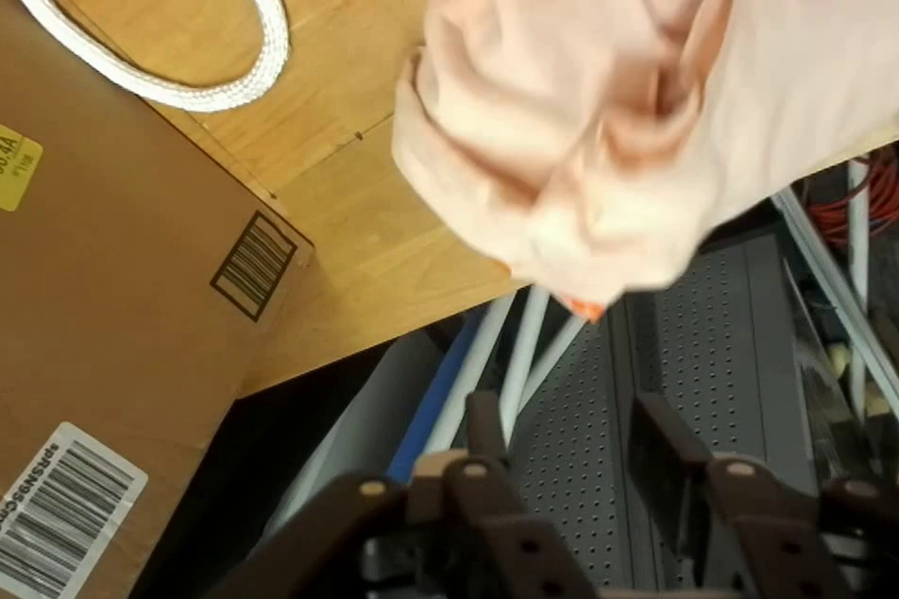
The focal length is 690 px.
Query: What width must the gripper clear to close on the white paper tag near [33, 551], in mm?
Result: 50 mm
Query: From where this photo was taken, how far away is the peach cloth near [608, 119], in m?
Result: 0.329 m
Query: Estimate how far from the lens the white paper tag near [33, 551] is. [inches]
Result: 12.0 in
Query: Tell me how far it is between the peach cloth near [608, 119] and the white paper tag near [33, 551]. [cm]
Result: 32.7 cm
